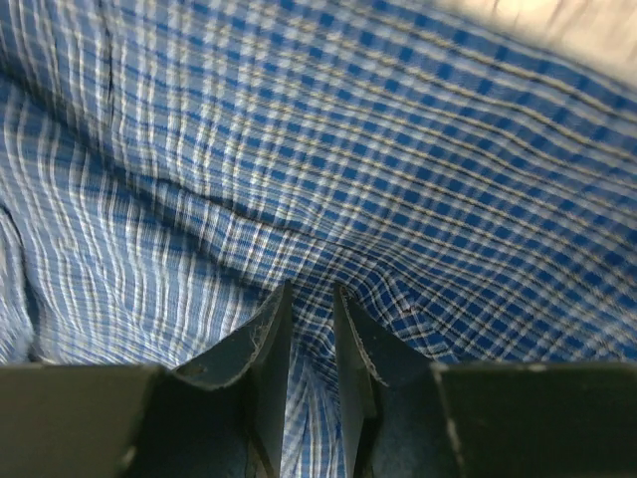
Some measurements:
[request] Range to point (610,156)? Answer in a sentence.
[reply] It's roughly 10.3 cm from the lens.
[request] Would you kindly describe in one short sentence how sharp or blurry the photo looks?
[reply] The photo looks rather soft and blurry, especially toward the edges.
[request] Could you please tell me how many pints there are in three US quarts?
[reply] There are six US pints in three US quarts.
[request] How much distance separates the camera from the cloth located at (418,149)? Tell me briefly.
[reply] Looks like 11.3 cm.
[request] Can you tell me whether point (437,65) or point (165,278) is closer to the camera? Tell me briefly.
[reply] Point (437,65).
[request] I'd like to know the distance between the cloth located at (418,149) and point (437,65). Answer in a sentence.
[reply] It comes to 2.3 cm.
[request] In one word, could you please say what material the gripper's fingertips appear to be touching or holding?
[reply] Fabric
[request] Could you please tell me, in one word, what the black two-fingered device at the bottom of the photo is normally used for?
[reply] Gripping
